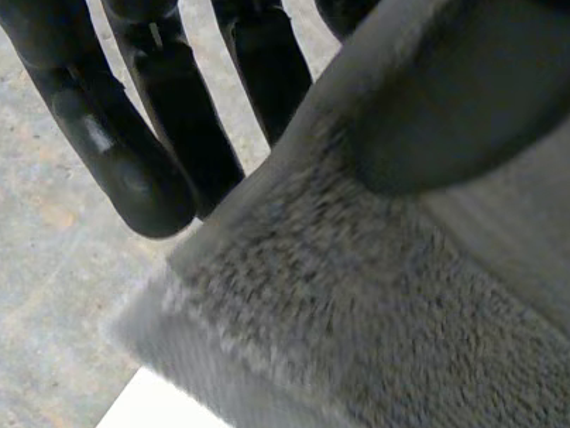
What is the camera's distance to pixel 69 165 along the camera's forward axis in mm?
515

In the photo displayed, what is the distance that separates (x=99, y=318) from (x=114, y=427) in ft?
0.336

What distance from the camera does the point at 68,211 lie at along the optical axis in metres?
0.518

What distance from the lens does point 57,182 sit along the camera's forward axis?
513mm

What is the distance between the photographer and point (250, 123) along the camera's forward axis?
56.0 centimetres

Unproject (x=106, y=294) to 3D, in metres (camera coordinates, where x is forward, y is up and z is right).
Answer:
(0.536, -0.077, -0.170)

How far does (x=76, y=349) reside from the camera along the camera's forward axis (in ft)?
1.749

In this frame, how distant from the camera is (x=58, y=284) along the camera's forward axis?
52.2 centimetres

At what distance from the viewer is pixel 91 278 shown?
1.740 ft

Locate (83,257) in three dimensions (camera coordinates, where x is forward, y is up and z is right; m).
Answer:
(0.526, -0.041, -0.188)

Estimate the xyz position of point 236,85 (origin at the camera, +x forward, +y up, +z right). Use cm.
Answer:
(55.0, 12.6, -4.7)

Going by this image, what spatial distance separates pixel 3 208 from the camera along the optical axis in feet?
1.645

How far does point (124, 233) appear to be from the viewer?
53.5 centimetres
